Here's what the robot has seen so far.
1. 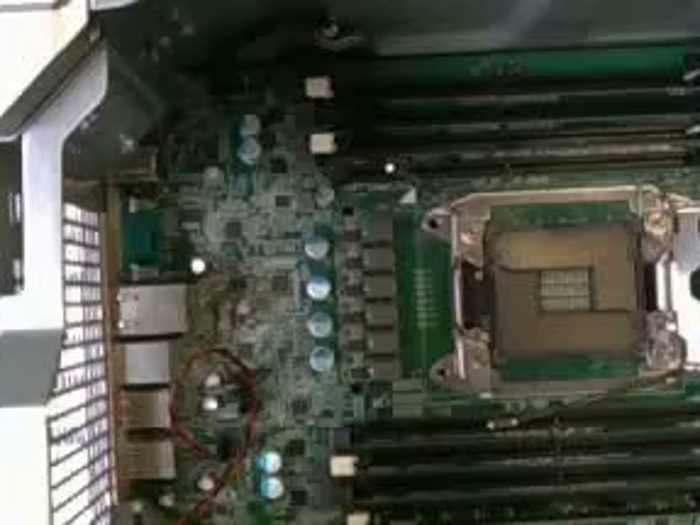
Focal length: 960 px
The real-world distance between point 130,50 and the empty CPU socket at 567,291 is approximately 19 centimetres.
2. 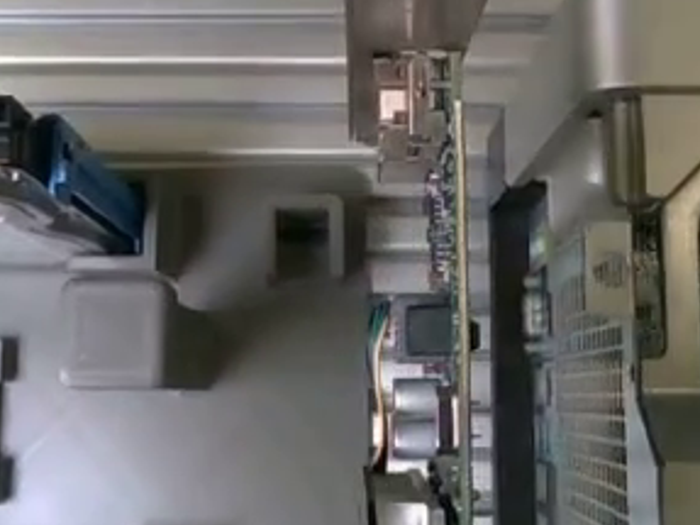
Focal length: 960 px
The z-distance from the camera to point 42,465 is 38 centimetres.
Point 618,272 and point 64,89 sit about 27 centimetres from each other.
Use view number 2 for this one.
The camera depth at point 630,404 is 24 centimetres.
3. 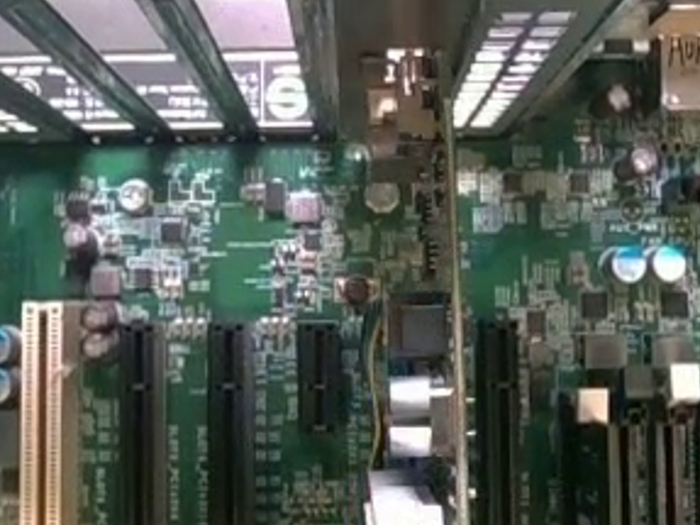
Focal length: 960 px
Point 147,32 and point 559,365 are 13 centimetres apart.
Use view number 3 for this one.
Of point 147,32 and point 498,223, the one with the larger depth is point 498,223.
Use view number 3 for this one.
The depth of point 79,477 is 22 centimetres.
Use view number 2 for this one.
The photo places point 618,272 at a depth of 24 centimetres.
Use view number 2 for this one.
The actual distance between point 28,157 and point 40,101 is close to 17 centimetres.
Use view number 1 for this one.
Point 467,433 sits 36 centimetres from the camera.
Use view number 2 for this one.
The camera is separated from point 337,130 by 41 centimetres.
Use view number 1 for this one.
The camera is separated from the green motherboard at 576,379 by 36 centimetres.
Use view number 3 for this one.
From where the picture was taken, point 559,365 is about 23 centimetres away.
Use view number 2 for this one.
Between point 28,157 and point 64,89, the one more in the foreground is point 28,157.
